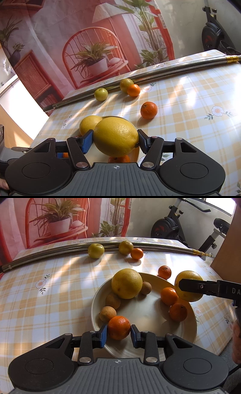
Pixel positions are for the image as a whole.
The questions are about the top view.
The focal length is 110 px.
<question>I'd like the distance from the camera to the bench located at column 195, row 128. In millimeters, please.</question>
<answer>166 millimeters</answer>
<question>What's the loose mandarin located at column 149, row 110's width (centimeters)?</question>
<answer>4 centimeters</answer>
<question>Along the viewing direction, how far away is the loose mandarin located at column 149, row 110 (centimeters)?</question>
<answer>23 centimeters</answer>
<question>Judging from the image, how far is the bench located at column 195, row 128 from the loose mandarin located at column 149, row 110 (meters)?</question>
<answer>0.10 meters</answer>
